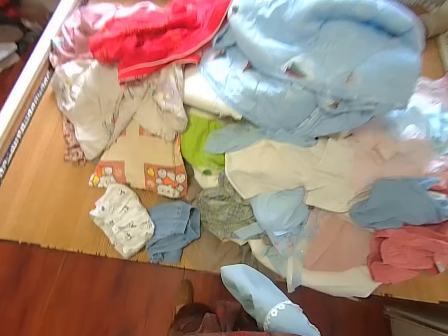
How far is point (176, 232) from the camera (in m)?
0.820
